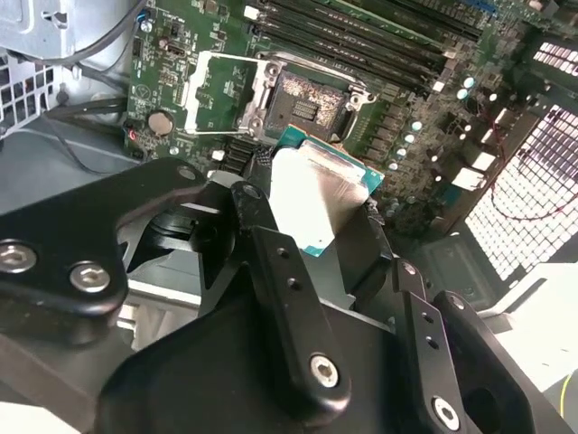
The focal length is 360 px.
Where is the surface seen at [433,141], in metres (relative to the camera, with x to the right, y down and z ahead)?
(0.128, -0.065, 0.314)

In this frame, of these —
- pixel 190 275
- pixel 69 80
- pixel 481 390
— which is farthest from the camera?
pixel 69 80

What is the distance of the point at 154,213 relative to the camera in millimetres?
89

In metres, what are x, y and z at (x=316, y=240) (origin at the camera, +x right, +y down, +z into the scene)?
(0.013, 0.011, 0.161)

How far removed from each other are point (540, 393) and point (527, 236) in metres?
0.20

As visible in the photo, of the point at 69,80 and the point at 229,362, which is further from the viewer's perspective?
the point at 69,80

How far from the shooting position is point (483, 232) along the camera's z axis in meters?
0.29

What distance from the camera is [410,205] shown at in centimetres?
35.3

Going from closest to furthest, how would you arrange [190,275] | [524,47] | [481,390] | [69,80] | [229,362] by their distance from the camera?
[229,362]
[481,390]
[190,275]
[524,47]
[69,80]

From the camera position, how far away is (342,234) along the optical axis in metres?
0.15

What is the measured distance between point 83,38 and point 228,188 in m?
0.26

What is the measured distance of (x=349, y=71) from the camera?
0.28m

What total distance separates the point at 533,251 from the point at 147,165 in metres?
0.25

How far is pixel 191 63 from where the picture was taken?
0.28 m

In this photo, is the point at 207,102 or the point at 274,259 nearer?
the point at 274,259

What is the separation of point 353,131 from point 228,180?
21.1 centimetres

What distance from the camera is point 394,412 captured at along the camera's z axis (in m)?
0.07

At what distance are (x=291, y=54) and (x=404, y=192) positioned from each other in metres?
0.17

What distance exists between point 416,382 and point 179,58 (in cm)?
28.3

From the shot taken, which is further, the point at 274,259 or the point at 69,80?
the point at 69,80

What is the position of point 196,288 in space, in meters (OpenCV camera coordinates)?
(-0.058, 0.047, 0.228)

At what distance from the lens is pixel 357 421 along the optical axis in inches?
2.50

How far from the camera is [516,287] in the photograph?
0.23 metres
